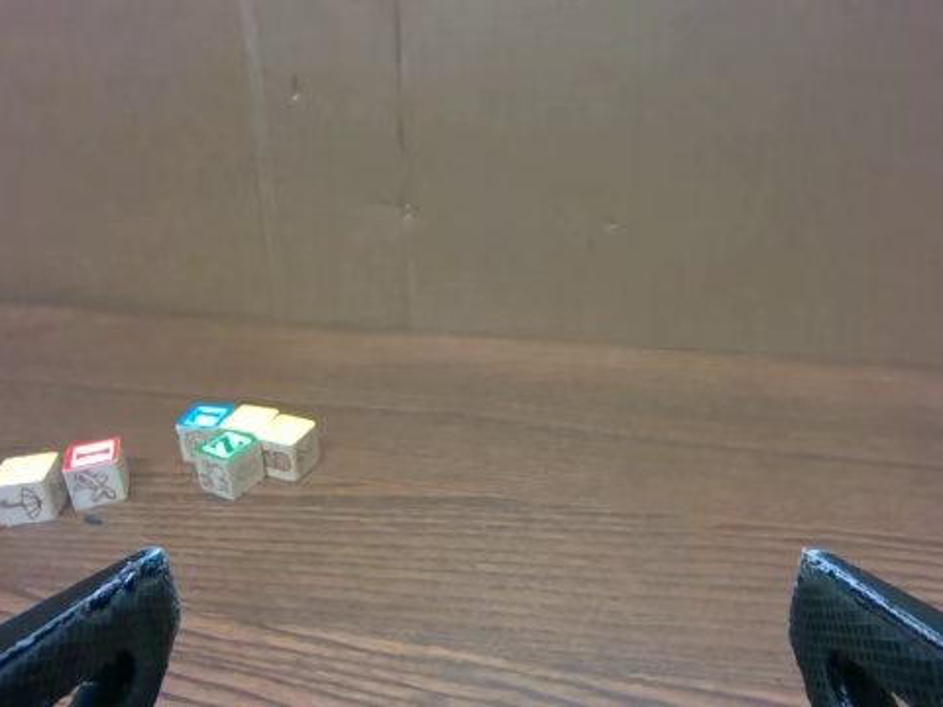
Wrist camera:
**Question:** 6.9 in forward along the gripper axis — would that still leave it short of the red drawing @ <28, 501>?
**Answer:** Yes.

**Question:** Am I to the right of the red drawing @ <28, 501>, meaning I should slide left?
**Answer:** Yes.

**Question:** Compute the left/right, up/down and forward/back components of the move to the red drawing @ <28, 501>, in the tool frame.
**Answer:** 10.8 in to the left, then 6.7 in down, then 9.2 in forward.

